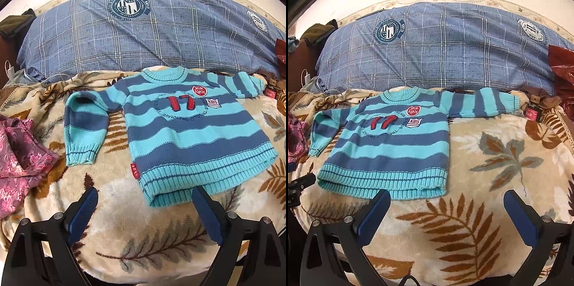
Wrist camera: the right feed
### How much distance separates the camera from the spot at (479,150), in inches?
around 10.0 in

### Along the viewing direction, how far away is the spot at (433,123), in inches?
around 12.1 in

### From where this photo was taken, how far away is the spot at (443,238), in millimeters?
around 158 mm

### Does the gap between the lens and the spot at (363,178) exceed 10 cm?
yes

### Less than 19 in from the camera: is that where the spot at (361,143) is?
yes

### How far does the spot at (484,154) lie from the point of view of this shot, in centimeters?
around 24.6 cm

